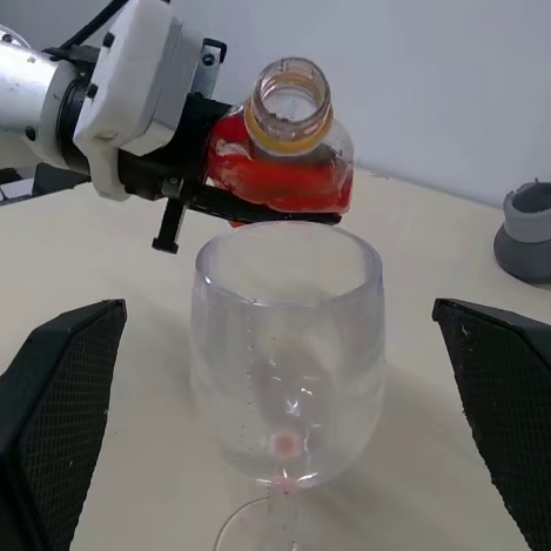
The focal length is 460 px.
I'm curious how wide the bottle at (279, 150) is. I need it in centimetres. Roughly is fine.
6 cm

